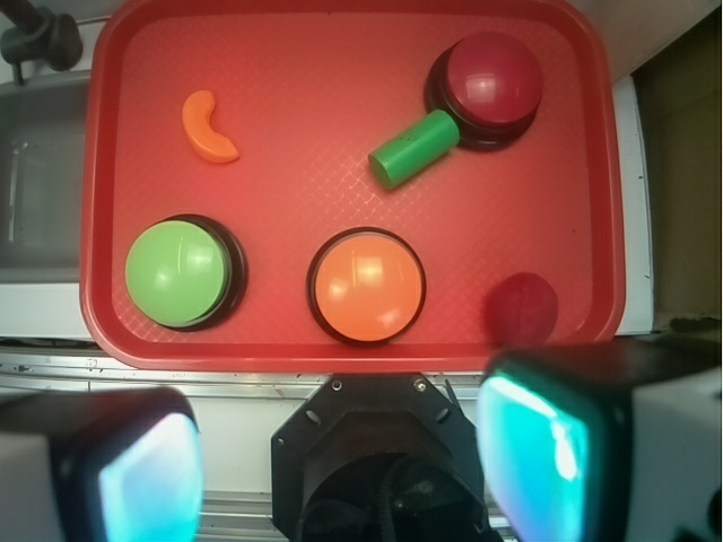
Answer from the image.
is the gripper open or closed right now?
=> It's open, with the two fingers spread wide apart.
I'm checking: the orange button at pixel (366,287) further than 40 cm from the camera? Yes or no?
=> no
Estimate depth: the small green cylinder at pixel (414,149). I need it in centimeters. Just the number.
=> 26.9
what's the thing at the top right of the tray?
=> a red domed push button
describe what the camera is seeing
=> A red tray holding green, orange and red domed buttons, a green cylinder, a curved orange piece and a small dark red round object, with the gripper's glowing fingers at the bottom.
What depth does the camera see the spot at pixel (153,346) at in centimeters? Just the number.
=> 29.0
